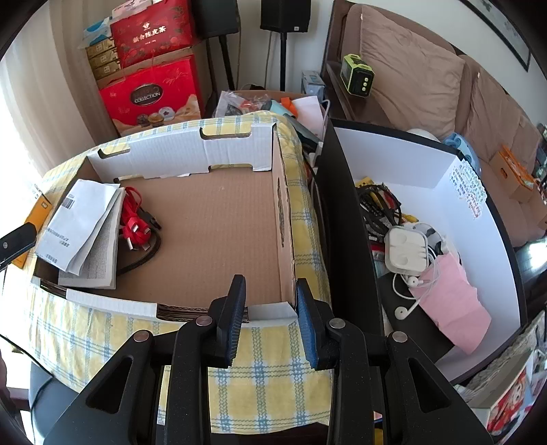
distant one of the surface at (198, 131), the surface at (252, 404):
the surface at (198, 131)
range to the surface at (348, 251):
18.8 cm
camera range to the surface at (266, 263):
18.2 cm
depth at the surface at (414, 335):
17.9 cm
camera depth of the surface at (440, 205):
32.1 cm
